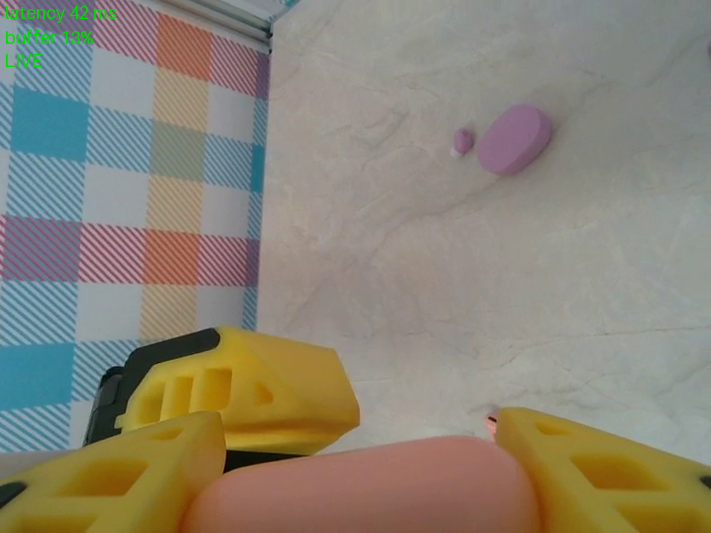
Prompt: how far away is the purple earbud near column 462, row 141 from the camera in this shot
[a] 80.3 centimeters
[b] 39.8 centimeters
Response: b

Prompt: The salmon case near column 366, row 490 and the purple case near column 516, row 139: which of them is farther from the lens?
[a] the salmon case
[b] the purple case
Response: b

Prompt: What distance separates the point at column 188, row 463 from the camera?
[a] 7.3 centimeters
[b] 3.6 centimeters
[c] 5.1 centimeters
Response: a

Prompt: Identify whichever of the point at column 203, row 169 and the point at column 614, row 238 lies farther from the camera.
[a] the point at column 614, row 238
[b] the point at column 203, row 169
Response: b

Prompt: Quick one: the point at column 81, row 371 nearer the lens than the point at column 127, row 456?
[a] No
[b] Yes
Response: a

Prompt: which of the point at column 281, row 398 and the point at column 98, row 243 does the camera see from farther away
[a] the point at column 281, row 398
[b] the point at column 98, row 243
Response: b

